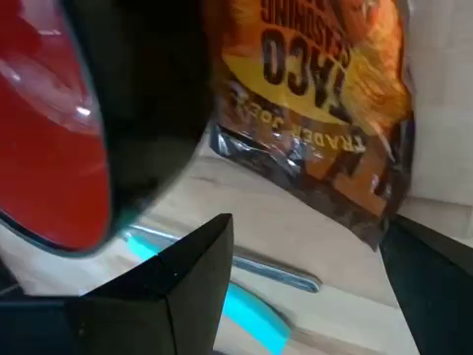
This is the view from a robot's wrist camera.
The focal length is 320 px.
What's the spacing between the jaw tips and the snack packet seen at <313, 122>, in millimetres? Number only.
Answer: 36
